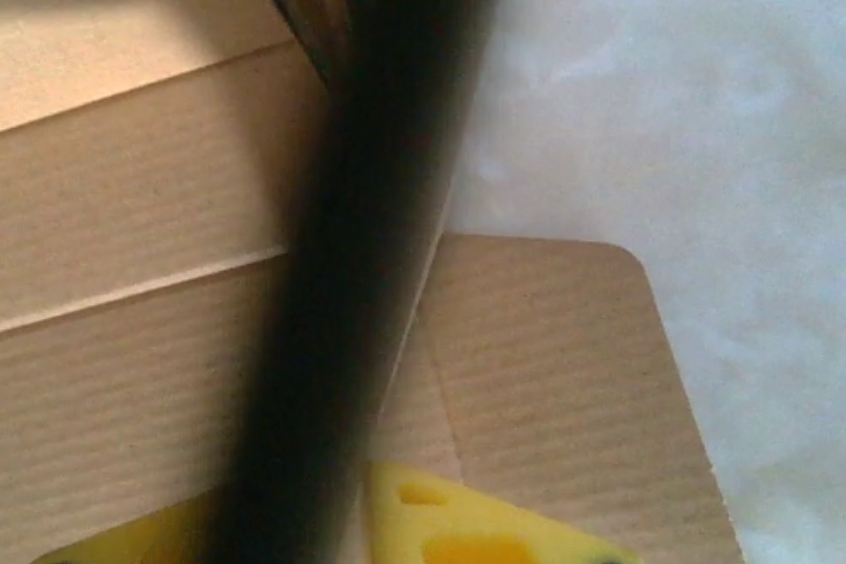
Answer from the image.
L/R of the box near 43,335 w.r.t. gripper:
Left
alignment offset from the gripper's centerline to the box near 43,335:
Left by 7.3 centimeters and down by 2.3 centimeters
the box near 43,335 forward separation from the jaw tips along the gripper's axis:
7.3 centimeters
